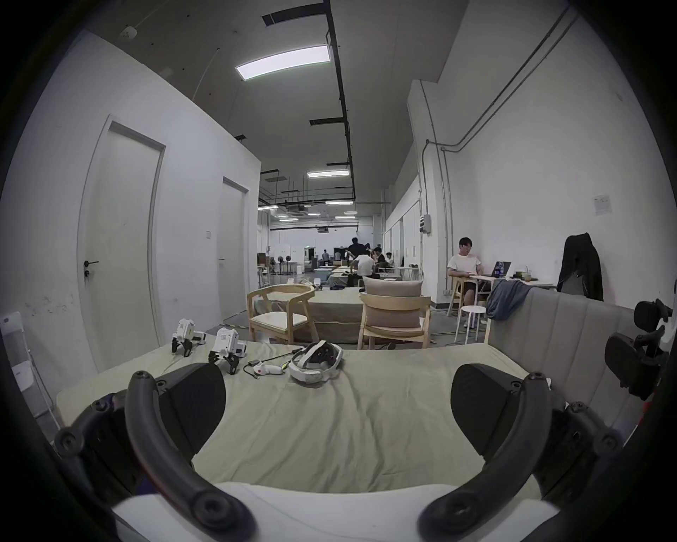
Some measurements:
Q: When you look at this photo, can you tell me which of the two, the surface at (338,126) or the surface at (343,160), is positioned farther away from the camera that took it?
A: the surface at (343,160)
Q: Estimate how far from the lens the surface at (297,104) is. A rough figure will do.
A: 4.2 m
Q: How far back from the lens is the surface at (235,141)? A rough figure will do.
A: 2.7 m
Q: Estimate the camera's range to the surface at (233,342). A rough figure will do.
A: 0.8 m
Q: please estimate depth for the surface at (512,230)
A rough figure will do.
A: 2.0 m
